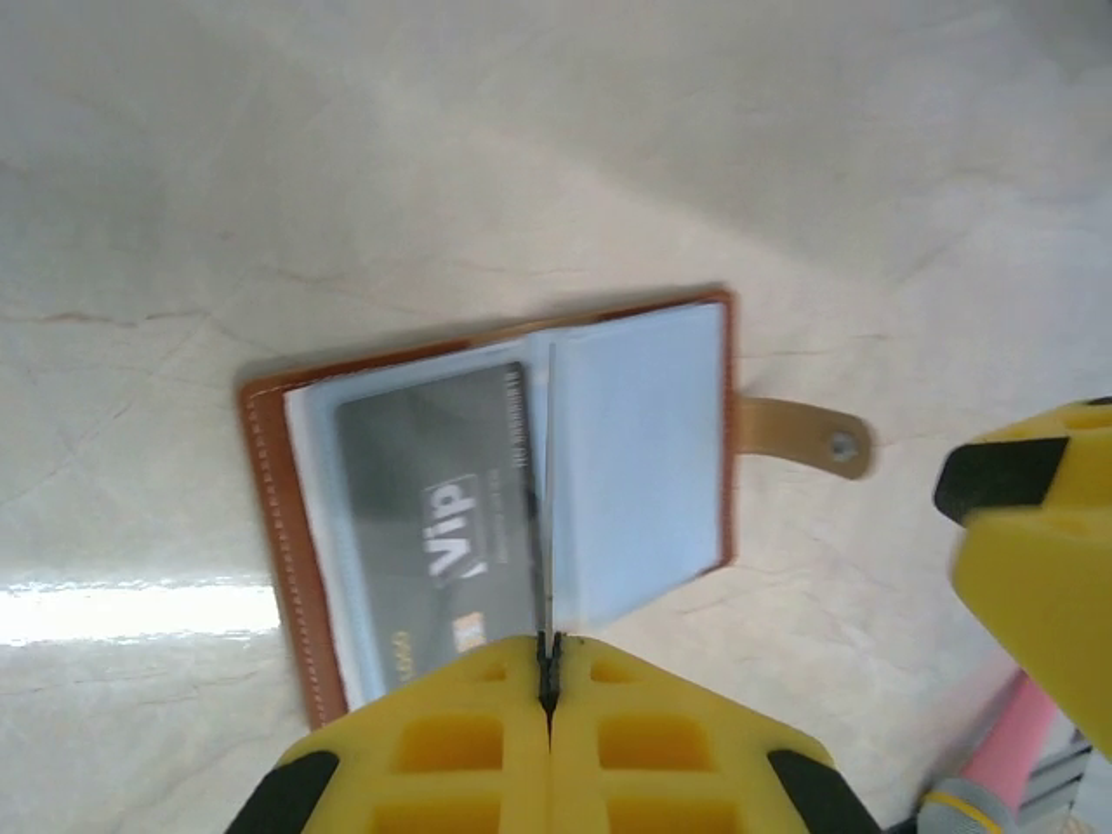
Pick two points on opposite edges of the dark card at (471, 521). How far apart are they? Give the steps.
Actual span ~ 5.1 cm
Edge pixels: (358, 543), (536, 510)
Apparent span = sqrt((536 - 358)**2 + (543 - 510)**2) = 181 px
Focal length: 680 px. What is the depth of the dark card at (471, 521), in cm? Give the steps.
Distance = focal length * actual span / apparent span = 680 * 5.1 / 181 = 19.2 cm
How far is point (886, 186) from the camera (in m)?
0.27
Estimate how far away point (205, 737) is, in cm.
17.0
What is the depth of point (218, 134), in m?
0.14
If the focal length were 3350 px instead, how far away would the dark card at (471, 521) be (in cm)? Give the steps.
Distance = focal length * actual span / apparent span = 3350 * 5.1 / 181 = 94.4 cm
